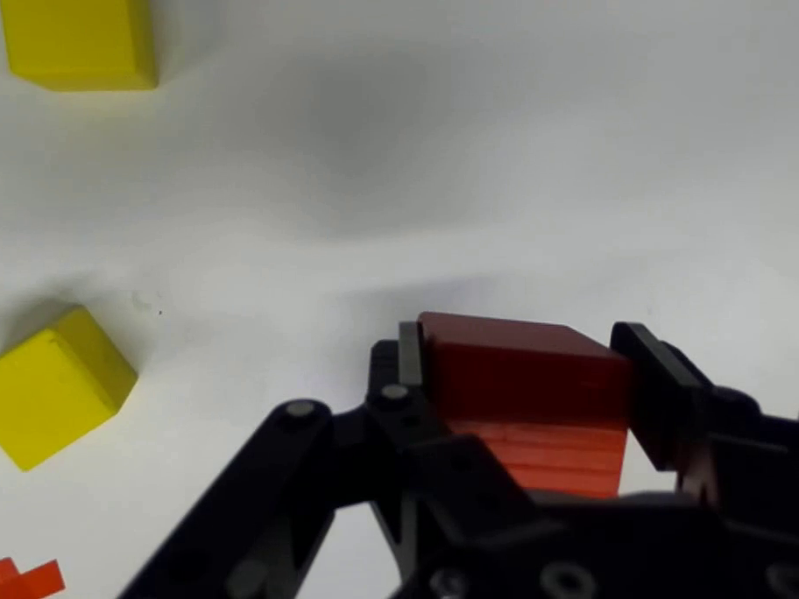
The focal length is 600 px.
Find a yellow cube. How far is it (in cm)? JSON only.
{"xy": [48, 390], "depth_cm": 26.8}
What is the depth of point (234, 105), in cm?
31.4
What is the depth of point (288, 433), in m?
0.11
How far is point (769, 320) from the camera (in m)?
0.41
